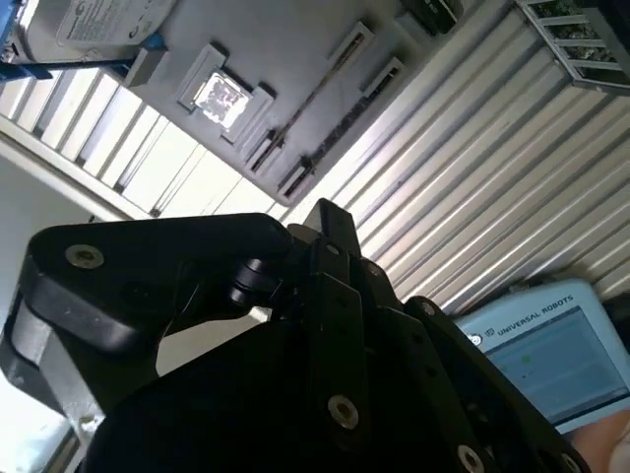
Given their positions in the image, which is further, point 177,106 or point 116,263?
point 177,106

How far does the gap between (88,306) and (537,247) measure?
0.42 metres

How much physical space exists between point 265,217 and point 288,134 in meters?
0.23

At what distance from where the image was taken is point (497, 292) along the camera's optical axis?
0.42m

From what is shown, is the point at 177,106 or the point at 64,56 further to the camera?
the point at 177,106

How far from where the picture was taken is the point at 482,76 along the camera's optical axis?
0.32 meters

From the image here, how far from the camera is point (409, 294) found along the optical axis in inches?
16.54

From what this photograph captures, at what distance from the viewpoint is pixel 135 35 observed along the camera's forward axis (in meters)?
0.27

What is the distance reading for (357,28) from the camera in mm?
280

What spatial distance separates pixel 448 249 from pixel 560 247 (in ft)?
0.38

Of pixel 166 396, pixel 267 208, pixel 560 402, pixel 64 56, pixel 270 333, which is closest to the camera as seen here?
pixel 166 396

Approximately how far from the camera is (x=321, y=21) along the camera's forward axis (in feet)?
0.97

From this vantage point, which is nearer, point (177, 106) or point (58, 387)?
point (58, 387)

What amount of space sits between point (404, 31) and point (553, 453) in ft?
0.98

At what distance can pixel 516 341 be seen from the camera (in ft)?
1.34

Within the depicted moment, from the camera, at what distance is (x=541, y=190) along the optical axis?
36.5 centimetres

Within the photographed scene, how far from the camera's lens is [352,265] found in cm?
12.6

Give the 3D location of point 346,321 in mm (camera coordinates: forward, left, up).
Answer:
(85, -7, -19)

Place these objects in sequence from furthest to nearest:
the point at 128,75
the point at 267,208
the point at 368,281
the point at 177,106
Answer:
the point at 267,208, the point at 177,106, the point at 128,75, the point at 368,281

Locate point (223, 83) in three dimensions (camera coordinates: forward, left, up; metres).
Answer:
(0.305, 0.071, 0.120)

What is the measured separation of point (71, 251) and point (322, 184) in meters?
0.30

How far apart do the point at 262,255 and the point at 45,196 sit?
36.9cm

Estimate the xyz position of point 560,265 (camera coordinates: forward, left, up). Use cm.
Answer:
(40.3, -25.7, -3.1)
